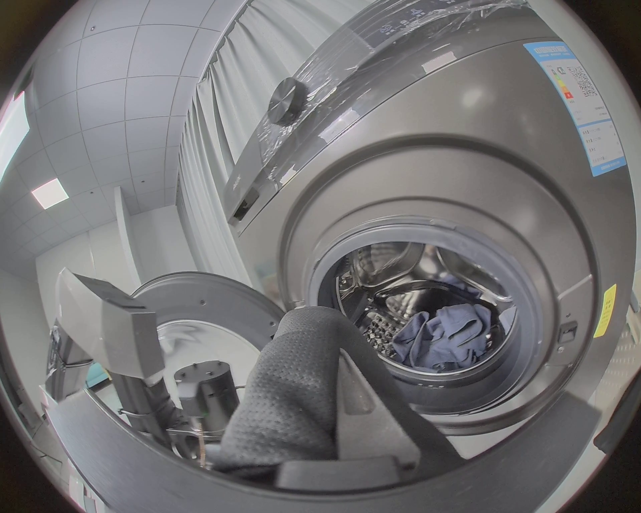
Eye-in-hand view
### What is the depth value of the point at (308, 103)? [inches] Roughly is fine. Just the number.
6

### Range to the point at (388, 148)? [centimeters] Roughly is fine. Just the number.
13

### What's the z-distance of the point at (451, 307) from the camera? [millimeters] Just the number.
325

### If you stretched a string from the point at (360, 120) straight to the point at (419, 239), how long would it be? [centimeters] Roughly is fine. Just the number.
12

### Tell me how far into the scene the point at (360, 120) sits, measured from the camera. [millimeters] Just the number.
129

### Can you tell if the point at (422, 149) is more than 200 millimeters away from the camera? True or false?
False.

